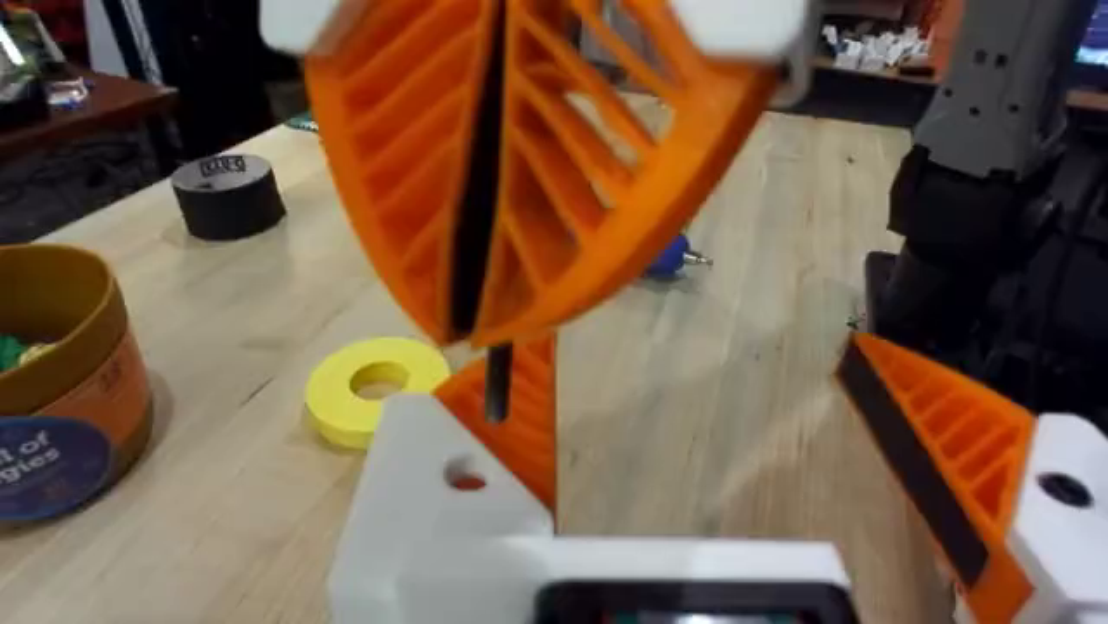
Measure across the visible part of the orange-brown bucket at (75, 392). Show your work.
Physical size: about 14.6 cm
Edges: (76, 248), (76, 507)
Size in pixels = 507 - 248 = 259 px
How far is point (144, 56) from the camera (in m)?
2.29
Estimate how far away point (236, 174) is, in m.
0.59
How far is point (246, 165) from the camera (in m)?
0.59
